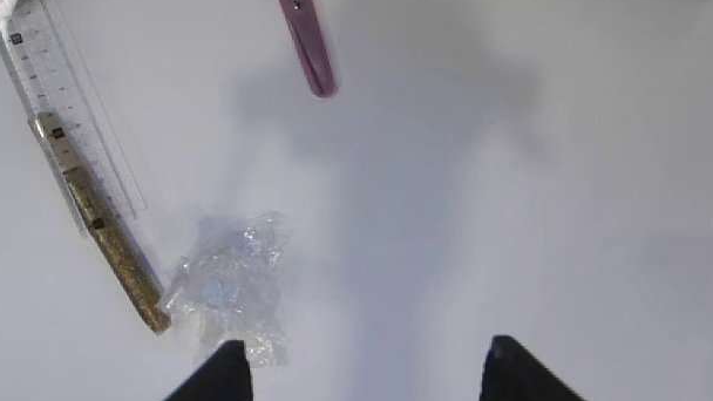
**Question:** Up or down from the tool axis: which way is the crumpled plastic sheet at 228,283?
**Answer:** down

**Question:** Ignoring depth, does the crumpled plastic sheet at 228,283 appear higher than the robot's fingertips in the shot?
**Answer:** yes

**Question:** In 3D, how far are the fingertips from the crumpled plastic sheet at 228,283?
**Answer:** 21.9 cm

